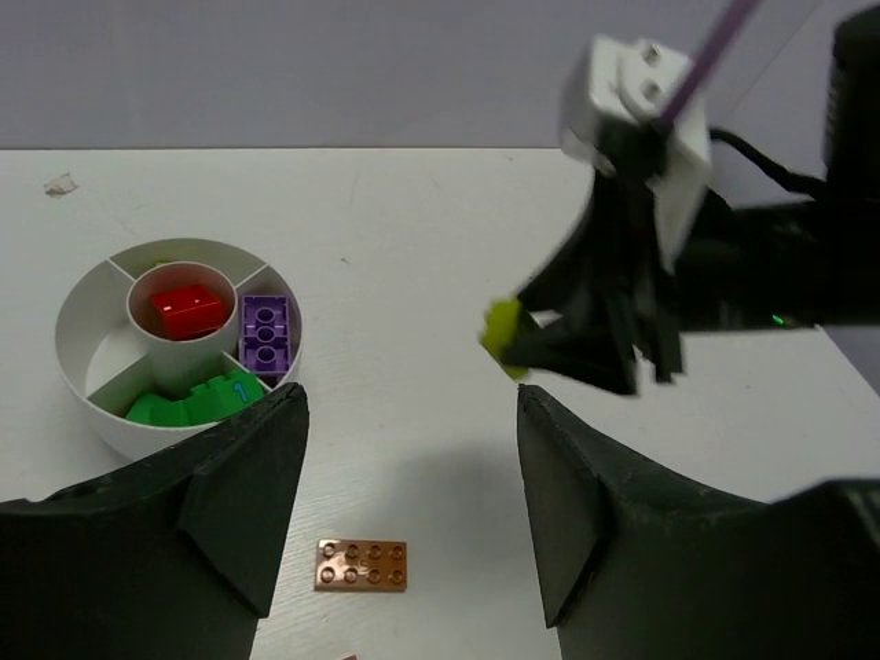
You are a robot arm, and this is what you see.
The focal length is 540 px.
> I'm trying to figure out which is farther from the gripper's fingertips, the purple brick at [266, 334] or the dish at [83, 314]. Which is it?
The dish.
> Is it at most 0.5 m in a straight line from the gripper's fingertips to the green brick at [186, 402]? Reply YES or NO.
YES.
